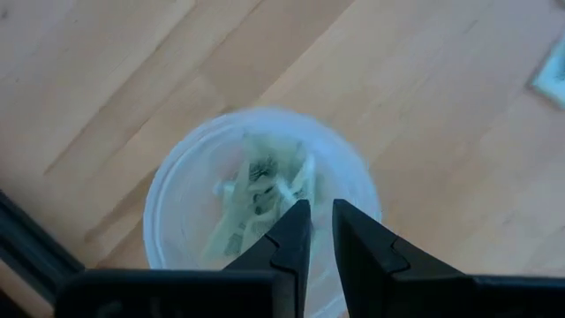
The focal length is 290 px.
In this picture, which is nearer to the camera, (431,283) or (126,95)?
(431,283)

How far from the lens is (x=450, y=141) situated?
214 millimetres

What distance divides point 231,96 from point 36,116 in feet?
0.467

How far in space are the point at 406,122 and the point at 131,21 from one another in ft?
0.702

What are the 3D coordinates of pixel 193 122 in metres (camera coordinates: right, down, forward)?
(-0.067, -0.029, 0.208)

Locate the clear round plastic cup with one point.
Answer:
(177, 185)

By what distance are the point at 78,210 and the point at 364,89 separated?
0.229m

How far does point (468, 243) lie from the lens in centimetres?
21.7

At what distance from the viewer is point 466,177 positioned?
21.5cm

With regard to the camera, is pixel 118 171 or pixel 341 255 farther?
pixel 118 171

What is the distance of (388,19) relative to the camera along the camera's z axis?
21.0 centimetres

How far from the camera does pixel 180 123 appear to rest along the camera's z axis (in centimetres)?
20.8

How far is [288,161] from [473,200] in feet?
0.497

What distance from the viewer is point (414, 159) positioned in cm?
21.4

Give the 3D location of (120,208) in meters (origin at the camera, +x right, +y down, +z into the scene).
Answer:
(-0.121, 0.034, 0.209)

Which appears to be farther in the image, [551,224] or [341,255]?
[551,224]

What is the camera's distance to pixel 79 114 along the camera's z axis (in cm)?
20.6

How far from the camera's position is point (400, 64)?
0.692ft
